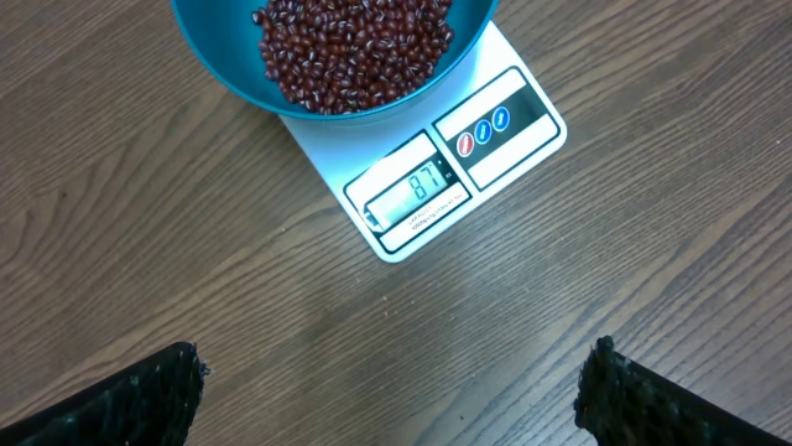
(1) The display near <425, 183> less wide than 0.89 cm?
a) No
b) Yes
Solution: a
(2) What's the real length of the display near <425, 183>, longest dimension?
a) 3 cm
b) 18 cm
c) 10 cm
d) 5 cm
Solution: d
(3) From the camera, how far is the white scale?
a) 27 cm
b) 74 cm
c) 45 cm
d) 124 cm
Solution: a
(4) I want to know how far the display near <425, 183> is from the camera.
a) 18 cm
b) 8 cm
c) 27 cm
d) 12 cm
Solution: c
